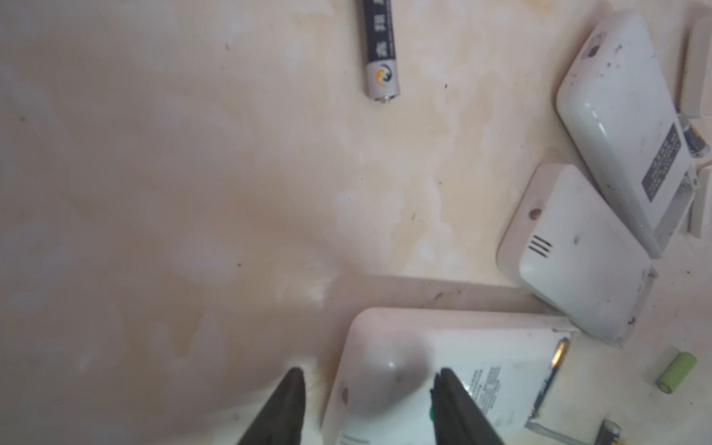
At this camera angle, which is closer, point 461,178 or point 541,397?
point 461,178

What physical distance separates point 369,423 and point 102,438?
74mm

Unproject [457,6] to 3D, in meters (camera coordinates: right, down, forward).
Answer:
(0.037, -0.073, 0.106)

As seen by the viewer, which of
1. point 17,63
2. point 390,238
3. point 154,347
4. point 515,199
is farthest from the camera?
point 515,199

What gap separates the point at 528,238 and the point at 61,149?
0.500 feet

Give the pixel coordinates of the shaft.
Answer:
[575, 441]

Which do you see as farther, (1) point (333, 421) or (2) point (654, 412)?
(2) point (654, 412)

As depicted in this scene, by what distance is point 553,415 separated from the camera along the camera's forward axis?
0.601ft

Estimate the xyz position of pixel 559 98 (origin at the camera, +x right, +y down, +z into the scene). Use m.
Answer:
(0.090, -0.052, 0.129)

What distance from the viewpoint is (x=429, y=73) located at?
4.19 inches

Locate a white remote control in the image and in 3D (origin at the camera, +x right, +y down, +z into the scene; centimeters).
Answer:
[415, 365], at (1.9, 4.3, 9.8)

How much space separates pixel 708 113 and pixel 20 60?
349 millimetres

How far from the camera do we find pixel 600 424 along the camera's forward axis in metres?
0.213

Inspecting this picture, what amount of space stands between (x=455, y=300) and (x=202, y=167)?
108mm

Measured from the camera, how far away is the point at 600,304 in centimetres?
14.7

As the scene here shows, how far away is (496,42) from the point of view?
0.116m

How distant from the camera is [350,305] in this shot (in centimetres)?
11.1

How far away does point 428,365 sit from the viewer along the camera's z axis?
3.97 inches

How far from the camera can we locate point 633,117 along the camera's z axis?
0.132m
